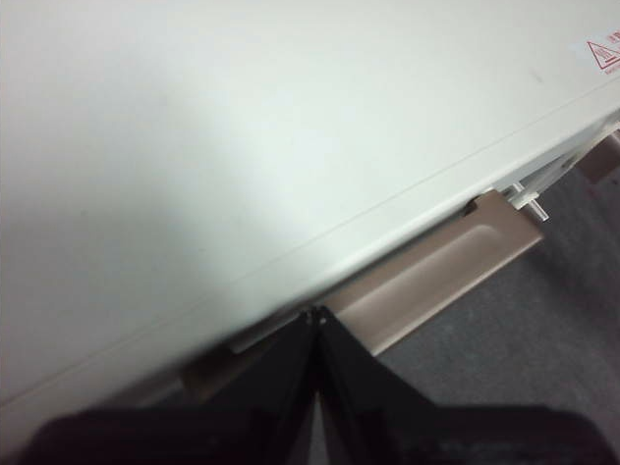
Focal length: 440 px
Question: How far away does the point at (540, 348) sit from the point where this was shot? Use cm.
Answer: Maybe 36 cm.

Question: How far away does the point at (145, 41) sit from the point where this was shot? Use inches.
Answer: It's 7 in away.

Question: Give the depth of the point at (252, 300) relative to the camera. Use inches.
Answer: Approximately 5 in.

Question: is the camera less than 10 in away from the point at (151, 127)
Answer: yes

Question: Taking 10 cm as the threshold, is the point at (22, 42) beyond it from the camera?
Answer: yes

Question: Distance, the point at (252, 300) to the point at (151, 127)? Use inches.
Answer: Just about 3 in.

